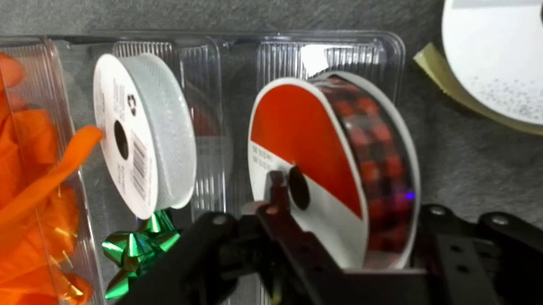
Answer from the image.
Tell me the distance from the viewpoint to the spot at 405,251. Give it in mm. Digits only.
122

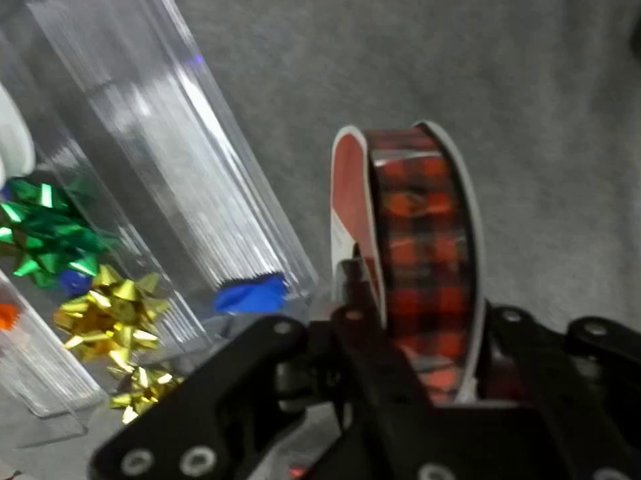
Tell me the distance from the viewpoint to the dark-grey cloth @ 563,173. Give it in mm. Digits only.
284

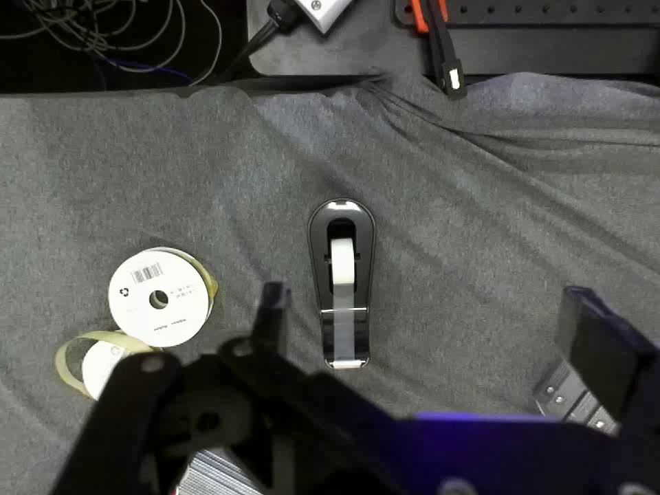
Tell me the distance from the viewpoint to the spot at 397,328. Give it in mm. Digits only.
531

